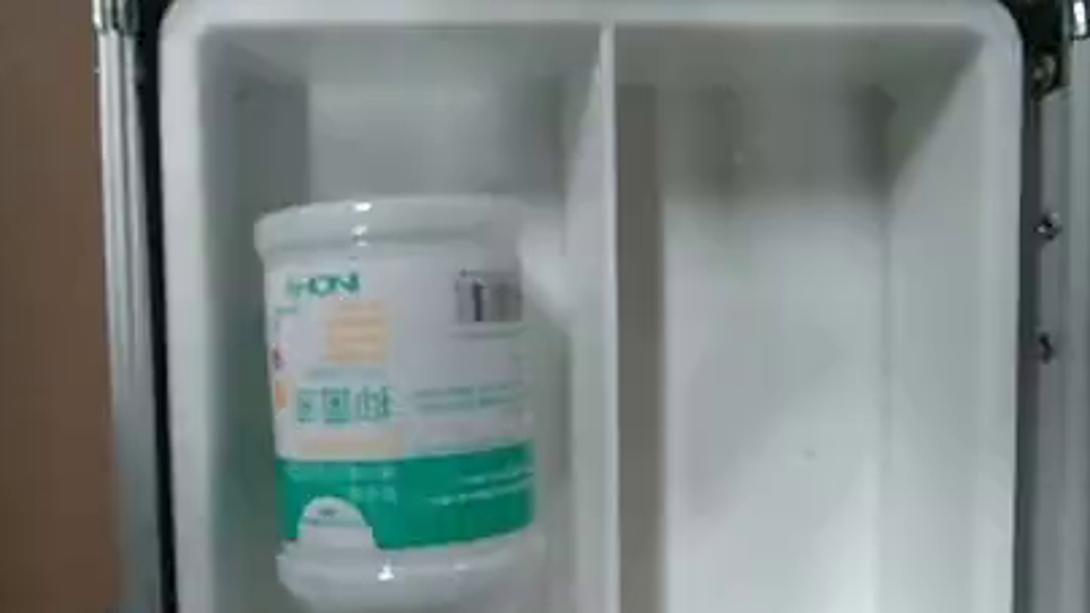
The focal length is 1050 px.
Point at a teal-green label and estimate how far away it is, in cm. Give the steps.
Position in the image: (433, 500)
Endpoints: (281, 508), (534, 491)
Size in the image = √((534 - 281)² + (508 - 491)²) = 254 px
Actual size ≈ 4.1 cm
Distance = focal length × actual size / size in the image = 1050 × 4.1 / 254 = 16.9 cm
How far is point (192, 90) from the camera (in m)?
0.159
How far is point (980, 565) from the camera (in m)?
0.182
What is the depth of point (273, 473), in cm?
18.2
